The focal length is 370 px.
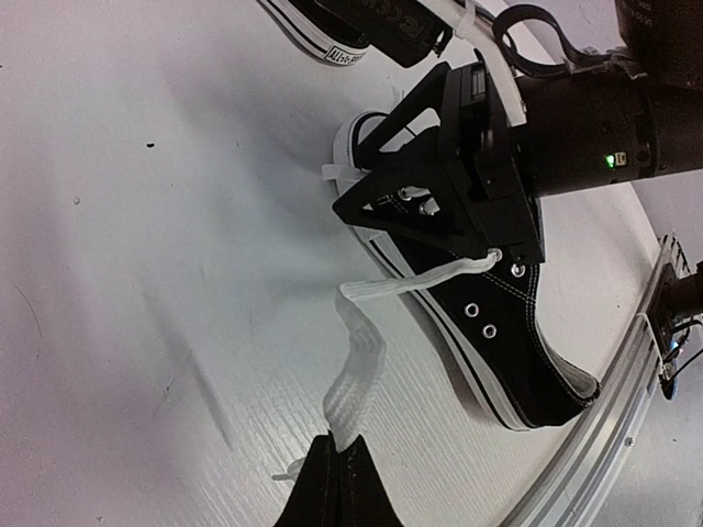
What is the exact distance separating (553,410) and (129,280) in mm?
266

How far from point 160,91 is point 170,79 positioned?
0.014 metres

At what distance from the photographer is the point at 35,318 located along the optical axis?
14.9 cm

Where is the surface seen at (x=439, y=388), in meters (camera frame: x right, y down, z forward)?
(0.066, 0.088, 0.235)

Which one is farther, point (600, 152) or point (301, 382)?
point (301, 382)

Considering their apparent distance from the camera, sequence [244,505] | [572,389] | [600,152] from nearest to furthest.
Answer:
[600,152] < [244,505] < [572,389]

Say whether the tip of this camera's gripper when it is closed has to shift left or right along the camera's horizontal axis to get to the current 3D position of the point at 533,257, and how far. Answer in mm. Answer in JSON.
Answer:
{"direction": "right", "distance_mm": 86}

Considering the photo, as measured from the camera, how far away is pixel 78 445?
0.456 ft

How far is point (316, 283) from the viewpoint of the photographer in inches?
8.83

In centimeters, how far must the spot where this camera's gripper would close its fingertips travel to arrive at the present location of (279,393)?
10.8

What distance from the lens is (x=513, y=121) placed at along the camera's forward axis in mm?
135

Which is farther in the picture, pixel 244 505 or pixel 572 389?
pixel 572 389

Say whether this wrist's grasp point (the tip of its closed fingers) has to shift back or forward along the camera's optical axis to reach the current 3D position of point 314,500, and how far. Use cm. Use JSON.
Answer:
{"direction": "back", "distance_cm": 3.2}

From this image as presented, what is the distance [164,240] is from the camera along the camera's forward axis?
194 millimetres

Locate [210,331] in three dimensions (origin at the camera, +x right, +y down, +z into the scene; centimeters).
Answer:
(-7.0, 4.0, 18.9)

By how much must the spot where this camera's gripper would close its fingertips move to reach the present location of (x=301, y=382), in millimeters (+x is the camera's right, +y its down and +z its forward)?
(-23, 18, 107)

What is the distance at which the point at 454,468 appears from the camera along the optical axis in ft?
0.718

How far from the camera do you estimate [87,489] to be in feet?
0.434

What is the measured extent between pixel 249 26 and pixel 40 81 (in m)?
0.178

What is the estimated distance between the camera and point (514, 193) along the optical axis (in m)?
0.132

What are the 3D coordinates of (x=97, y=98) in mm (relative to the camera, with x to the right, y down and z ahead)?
(-165, -107, 200)

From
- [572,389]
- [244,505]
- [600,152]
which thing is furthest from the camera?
[572,389]

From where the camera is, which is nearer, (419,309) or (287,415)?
(287,415)

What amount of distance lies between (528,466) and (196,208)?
0.312m

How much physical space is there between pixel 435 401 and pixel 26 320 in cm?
25.1

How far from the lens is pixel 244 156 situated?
0.232m

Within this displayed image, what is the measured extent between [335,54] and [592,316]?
14.49 inches
